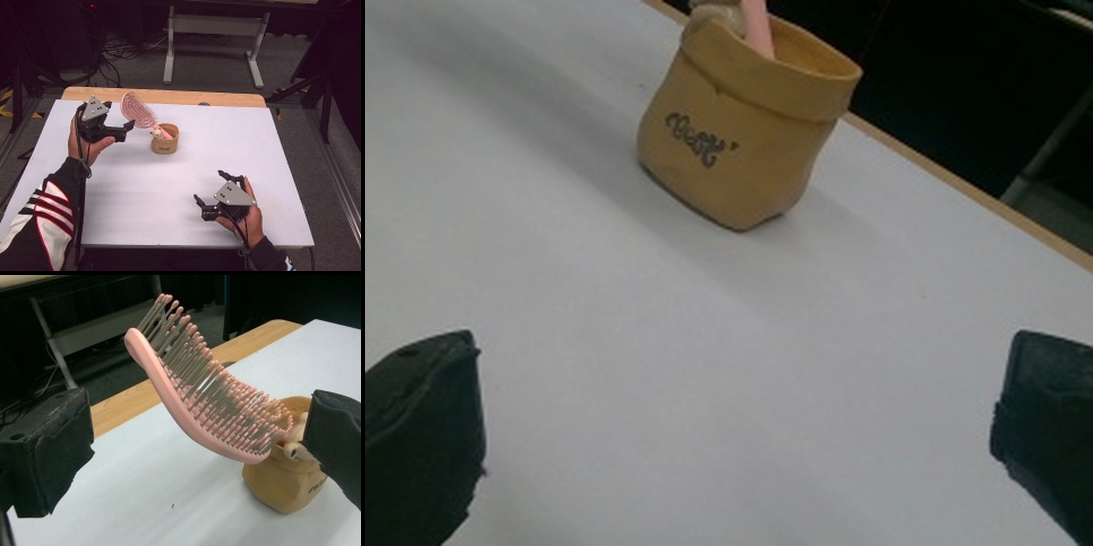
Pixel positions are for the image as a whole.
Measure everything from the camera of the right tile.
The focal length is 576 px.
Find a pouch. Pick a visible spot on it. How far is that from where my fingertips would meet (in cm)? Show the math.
Where the fingertips would meet: at (736, 349), depth ≈ 11.2 cm
Pouch: at (746, 124), depth ≈ 23.5 cm
Forward = object depth − fingertip depth = 23.5 − 11.2 = 12.3 cm
Right of the fingertips ≈ 1.4 cm
Down from the fingertips ≈ -8.5 cm
Total distance = √(forward² + right² + down²) = √(12.3² + 1.4² + (-8.5)²) = 15.0 cm
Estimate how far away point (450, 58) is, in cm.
31.0
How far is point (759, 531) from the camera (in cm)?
15.4
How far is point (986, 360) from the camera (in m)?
0.252
